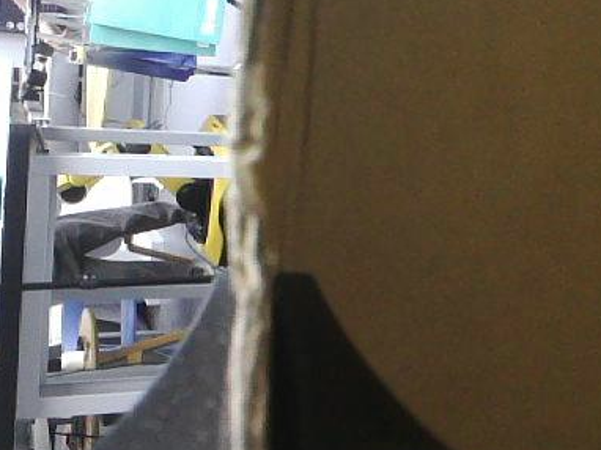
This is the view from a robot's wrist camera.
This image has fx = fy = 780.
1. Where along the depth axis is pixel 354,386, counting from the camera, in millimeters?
88 mm.
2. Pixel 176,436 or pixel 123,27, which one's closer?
Pixel 176,436.
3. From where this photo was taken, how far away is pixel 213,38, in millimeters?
3040 mm.
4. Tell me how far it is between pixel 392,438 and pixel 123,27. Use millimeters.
3084 mm.
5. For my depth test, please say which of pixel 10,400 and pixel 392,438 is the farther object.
Pixel 10,400.
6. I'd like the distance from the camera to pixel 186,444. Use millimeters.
75 mm.
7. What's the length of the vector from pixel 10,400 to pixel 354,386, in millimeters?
2894 mm.
